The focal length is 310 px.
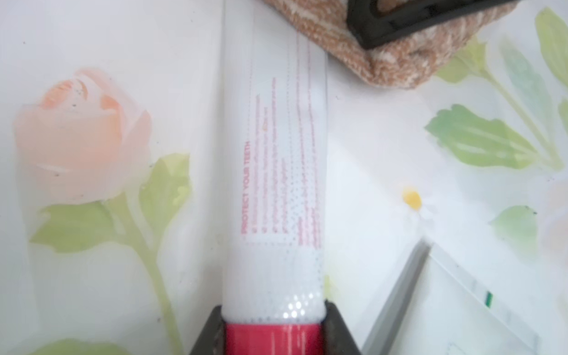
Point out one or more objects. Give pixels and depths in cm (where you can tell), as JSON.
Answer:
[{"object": "flat clear packet", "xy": [464, 335]}, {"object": "white toothpaste tube", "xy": [274, 169], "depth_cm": 10.2}]

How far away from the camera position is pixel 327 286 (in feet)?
0.359

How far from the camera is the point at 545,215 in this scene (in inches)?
5.29

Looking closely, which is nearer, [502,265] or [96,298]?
[96,298]

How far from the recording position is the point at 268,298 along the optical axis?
0.085 meters

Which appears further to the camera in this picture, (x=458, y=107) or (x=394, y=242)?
(x=458, y=107)

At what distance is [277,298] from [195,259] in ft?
0.107

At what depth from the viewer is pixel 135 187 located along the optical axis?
10.5cm

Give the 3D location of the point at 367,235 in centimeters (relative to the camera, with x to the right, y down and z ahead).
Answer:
(3.1, 2.0, 11.7)

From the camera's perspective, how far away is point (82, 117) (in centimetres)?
10.8

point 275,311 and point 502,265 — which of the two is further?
point 502,265

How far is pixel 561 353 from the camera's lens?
4.70 inches

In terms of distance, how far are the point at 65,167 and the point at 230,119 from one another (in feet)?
0.187

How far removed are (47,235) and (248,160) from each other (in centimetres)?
6.7

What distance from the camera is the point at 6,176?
0.325 feet

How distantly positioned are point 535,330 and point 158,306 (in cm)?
13.4

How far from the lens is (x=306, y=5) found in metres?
0.122

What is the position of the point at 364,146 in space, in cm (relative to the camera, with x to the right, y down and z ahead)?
(3.3, -1.2, 12.7)
